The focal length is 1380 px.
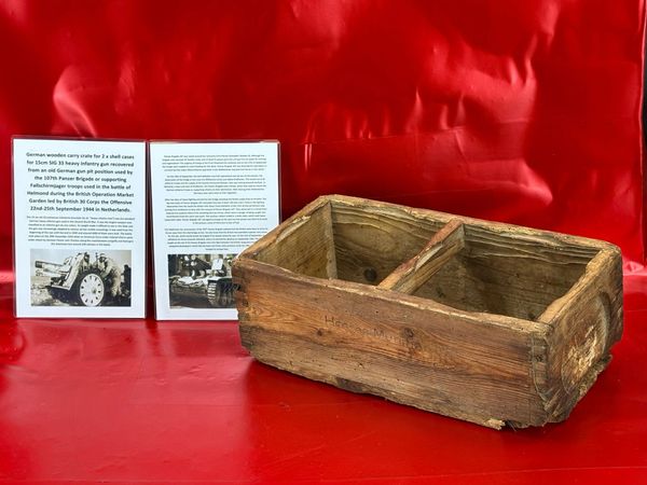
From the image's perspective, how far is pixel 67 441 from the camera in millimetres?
2340

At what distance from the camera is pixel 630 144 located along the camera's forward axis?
270 centimetres

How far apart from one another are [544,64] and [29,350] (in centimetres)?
113

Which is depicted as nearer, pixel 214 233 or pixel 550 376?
pixel 550 376

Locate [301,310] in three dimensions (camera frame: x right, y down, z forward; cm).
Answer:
(-4, 12, 244)

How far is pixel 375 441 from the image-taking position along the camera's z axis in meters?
2.31

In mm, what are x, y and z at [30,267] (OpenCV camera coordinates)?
(-589, 51, 2775)

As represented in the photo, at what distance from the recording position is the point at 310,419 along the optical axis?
238cm

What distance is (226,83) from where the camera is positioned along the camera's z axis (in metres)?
2.68

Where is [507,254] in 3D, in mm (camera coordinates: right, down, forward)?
(339, 23, 2547)

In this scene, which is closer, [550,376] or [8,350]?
[550,376]

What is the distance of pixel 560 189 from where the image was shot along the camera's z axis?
276 cm

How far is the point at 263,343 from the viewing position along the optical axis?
8.34ft

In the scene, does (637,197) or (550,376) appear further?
(637,197)

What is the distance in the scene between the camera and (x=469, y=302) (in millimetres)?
2635

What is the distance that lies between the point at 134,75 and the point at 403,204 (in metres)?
0.59

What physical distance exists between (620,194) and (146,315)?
984 millimetres

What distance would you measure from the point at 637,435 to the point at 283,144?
90 centimetres

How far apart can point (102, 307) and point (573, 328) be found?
99 cm

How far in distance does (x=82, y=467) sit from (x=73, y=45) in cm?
85

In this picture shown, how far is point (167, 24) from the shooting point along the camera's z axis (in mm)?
2633
